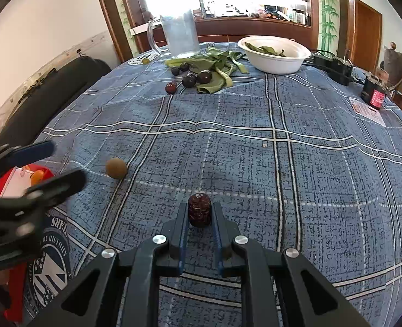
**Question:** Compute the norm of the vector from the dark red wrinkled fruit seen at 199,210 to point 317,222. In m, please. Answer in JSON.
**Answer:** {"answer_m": 0.097}

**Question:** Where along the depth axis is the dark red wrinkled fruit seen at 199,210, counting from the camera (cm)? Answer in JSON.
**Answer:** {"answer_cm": 11.4}

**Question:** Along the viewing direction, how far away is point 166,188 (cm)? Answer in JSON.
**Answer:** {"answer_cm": 14.7}

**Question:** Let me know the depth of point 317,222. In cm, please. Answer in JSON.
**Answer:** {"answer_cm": 10.5}

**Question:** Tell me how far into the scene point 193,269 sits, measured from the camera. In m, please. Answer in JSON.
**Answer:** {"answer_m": 0.102}

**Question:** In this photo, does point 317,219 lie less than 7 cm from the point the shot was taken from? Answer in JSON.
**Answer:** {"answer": false}

